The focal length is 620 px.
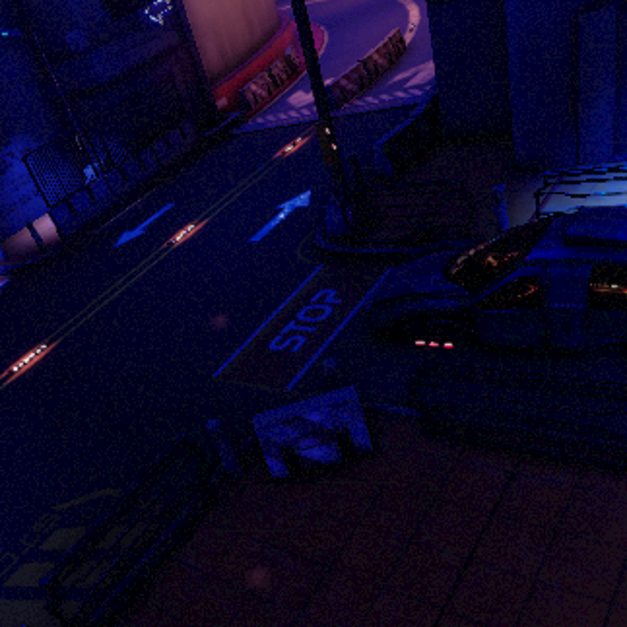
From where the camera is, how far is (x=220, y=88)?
29544 mm

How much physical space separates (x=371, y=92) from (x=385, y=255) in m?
14.0

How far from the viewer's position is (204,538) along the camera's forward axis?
793 centimetres

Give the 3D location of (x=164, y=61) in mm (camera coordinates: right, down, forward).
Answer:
(-6045, -9609, 26093)

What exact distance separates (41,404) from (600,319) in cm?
1045

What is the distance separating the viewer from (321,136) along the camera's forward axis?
1411cm

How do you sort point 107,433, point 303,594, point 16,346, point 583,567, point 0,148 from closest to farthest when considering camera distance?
point 583,567 < point 303,594 < point 107,433 < point 16,346 < point 0,148

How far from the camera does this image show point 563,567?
6437mm

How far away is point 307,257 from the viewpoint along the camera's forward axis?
15.1 meters

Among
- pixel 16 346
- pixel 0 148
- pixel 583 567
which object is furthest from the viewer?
pixel 0 148

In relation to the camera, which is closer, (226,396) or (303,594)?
(303,594)

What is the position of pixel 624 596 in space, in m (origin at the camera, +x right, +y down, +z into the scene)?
(2.99, 2.77, 6.03)

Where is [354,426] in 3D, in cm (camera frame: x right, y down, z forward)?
(53, 157, 846)

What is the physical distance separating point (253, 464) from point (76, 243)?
49.6 ft

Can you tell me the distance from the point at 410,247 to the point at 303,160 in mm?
8883

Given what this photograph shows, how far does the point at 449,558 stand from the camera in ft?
22.4

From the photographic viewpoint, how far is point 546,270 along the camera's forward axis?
8800 mm

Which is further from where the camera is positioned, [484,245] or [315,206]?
[315,206]

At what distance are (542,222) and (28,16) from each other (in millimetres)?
22392

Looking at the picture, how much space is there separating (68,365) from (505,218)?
31.6 ft

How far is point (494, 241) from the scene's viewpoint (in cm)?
990

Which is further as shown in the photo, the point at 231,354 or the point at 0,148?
the point at 0,148

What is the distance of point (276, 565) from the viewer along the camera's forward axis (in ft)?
23.8
